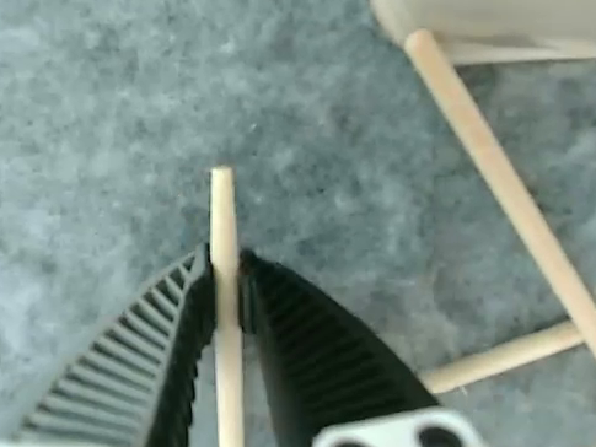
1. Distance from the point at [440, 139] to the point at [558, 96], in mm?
28 mm
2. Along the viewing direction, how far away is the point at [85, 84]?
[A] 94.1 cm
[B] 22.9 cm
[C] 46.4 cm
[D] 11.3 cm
D
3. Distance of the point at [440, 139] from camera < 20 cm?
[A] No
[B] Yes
B
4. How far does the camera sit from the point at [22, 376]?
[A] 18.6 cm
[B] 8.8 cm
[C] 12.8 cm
C
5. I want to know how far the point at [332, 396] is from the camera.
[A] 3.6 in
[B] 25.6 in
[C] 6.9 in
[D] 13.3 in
A
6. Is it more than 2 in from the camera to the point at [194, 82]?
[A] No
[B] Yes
B
